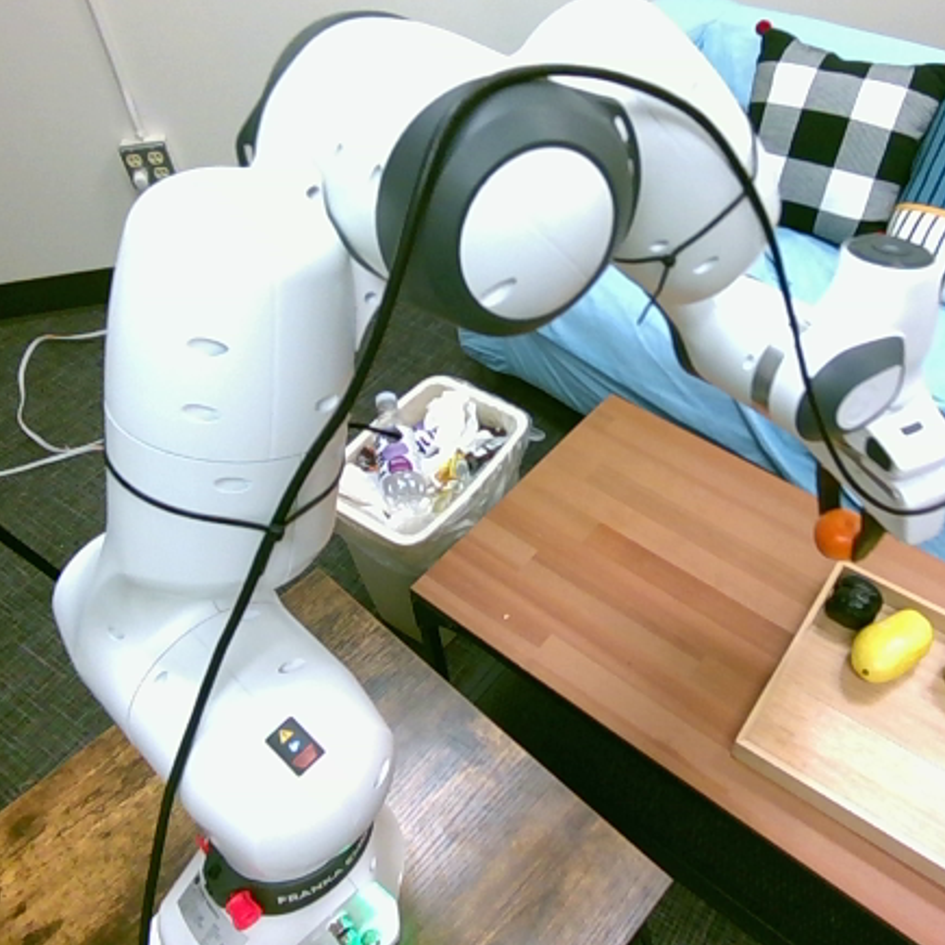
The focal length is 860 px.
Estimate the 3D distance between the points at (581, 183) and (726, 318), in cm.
38.0
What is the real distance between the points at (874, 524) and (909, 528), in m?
0.074
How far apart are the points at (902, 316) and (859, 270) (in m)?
0.049
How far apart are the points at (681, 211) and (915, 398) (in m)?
0.379
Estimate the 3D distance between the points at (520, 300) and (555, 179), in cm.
5.1
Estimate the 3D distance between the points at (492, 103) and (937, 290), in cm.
46.9
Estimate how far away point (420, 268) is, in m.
0.353
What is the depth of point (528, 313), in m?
0.368
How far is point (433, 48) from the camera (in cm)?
37.9
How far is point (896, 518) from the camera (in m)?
0.764
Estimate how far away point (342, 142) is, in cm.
38.5
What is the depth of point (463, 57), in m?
0.372
